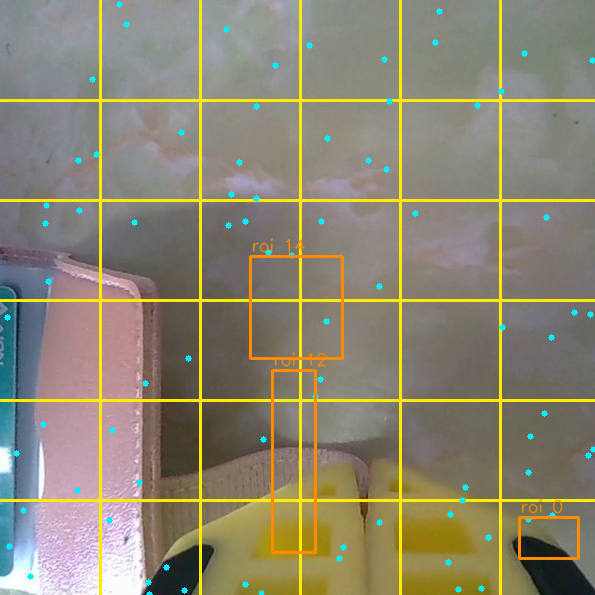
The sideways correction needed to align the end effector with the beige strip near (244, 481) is 27 mm left.
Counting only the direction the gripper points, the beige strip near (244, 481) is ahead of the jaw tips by 14 mm.
